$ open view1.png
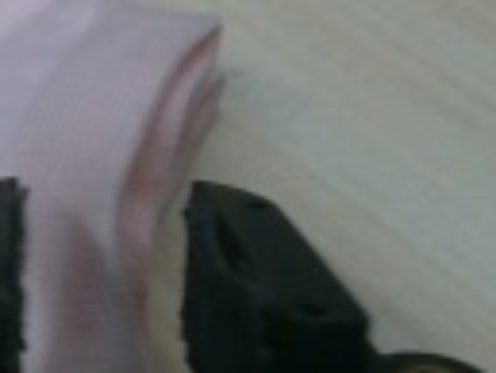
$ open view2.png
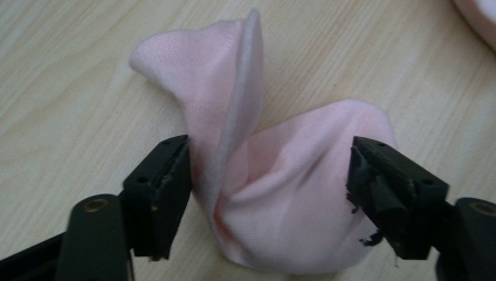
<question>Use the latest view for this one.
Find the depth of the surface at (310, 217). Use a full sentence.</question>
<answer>Along the camera's viewing axis, the surface at (310, 217) is 0.090 metres out.</answer>
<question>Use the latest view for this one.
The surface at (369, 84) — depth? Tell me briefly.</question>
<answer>The surface at (369, 84) is at a depth of 0.125 metres.</answer>
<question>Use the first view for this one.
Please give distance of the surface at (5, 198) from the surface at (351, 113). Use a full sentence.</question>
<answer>Measured in 3D, the distance from the surface at (5, 198) to the surface at (351, 113) is 0.071 metres.</answer>
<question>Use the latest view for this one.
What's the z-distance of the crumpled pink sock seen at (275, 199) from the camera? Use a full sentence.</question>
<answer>The distance between the lens and the crumpled pink sock seen at (275, 199) is 0.091 metres.</answer>
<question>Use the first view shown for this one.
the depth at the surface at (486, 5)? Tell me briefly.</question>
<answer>The surface at (486, 5) is at a depth of 0.155 metres.</answer>
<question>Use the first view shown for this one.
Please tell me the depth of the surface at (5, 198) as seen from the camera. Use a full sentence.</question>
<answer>The surface at (5, 198) has a depth from the camera of 0.091 metres.</answer>
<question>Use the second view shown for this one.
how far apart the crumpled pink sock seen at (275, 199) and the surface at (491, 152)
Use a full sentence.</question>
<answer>The distance of the crumpled pink sock seen at (275, 199) from the surface at (491, 152) is about 0.106 metres.</answer>
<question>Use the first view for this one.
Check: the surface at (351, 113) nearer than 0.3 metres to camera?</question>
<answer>Yes</answer>
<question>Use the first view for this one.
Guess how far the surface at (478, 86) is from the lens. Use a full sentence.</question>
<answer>Seen from the camera, the surface at (478, 86) lies at a depth of 0.150 metres.</answer>
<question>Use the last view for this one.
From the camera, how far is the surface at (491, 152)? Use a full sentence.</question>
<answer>The z-distance from the camera to the surface at (491, 152) is 0.115 metres.</answer>
